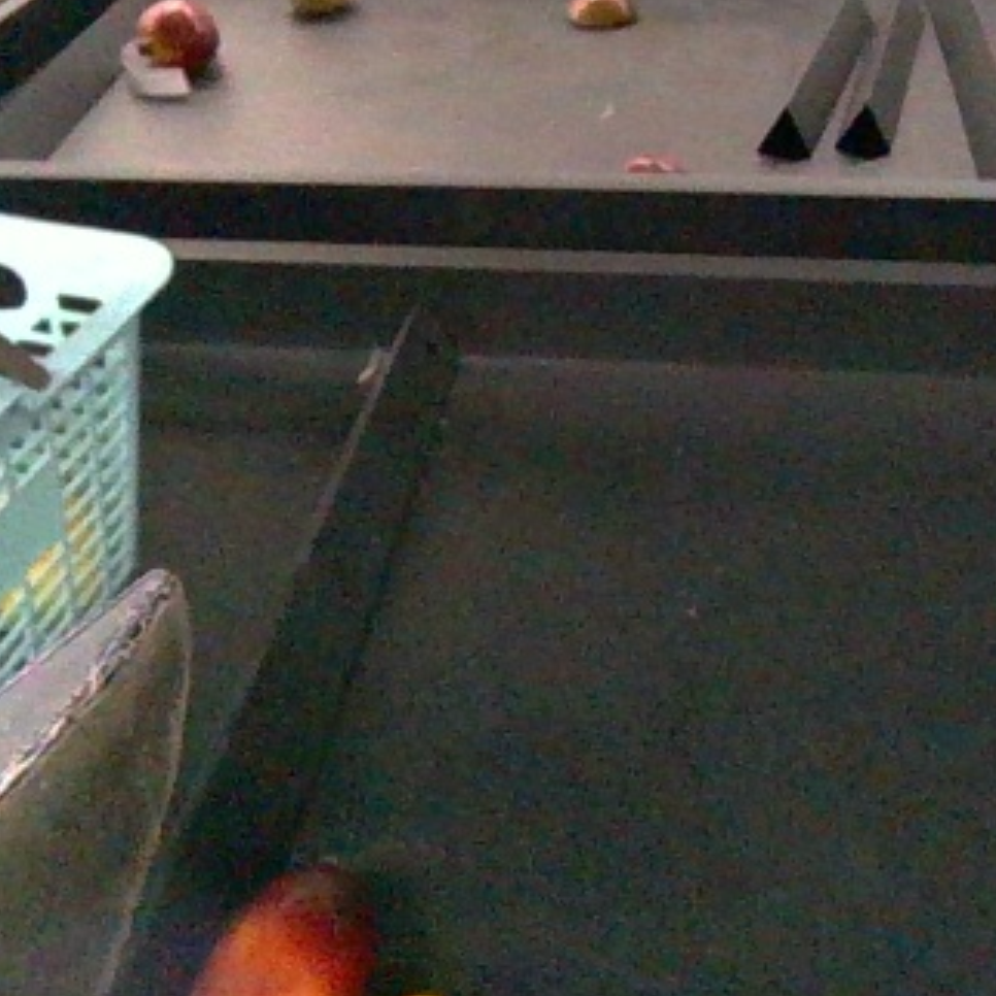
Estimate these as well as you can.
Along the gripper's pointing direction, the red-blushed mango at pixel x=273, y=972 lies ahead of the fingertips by 18.7 cm.
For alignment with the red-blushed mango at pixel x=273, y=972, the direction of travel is left.
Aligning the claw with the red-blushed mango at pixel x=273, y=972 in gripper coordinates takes 12.1 cm left and 33.7 cm down.
